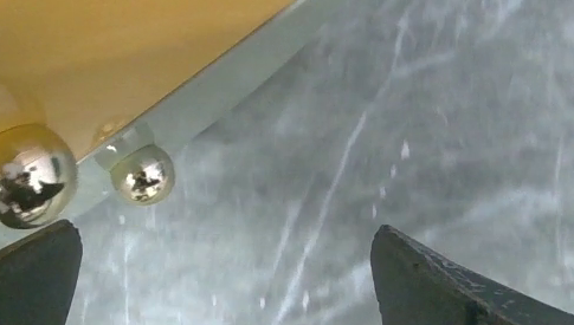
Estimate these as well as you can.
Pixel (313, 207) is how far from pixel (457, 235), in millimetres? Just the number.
65
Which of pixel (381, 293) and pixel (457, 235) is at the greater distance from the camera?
pixel (457, 235)
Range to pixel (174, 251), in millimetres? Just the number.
241
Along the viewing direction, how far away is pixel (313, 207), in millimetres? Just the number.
237
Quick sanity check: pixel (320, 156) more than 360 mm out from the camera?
No
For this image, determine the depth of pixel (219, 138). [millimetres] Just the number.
240
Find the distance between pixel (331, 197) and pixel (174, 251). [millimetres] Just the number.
79
